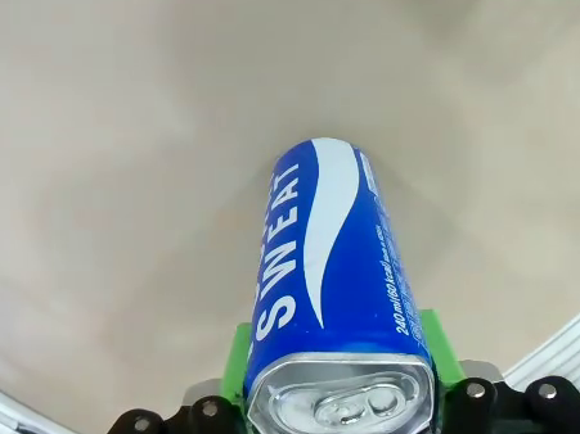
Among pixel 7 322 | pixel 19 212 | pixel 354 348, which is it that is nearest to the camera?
pixel 354 348

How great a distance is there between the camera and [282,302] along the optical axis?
12.1cm

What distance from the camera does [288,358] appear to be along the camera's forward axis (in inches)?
4.08

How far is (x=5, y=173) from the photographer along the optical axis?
22.1 centimetres

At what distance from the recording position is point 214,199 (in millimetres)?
233

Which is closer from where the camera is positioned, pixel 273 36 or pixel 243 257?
pixel 273 36

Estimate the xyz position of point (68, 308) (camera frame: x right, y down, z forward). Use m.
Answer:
(-0.140, 0.057, 0.267)

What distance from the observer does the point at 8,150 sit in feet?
0.70

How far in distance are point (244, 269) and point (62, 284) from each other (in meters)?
0.11

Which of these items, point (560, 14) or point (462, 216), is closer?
point (560, 14)

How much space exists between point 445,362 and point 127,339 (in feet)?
0.73

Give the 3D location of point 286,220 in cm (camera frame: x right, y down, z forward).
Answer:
(-0.1, 0.1, 15.5)

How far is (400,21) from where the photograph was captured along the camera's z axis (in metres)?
0.19

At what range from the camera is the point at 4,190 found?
0.23m

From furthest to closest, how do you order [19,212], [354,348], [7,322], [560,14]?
[7,322]
[19,212]
[560,14]
[354,348]

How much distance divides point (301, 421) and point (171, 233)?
153 mm

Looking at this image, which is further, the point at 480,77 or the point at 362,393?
the point at 480,77

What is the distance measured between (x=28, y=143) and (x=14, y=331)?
0.472 feet

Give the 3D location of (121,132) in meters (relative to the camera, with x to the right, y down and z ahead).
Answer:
(-0.082, -0.040, 0.213)

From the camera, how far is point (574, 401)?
0.289 ft

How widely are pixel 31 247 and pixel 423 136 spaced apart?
226 mm

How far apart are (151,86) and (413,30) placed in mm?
123

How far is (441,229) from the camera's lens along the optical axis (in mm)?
246
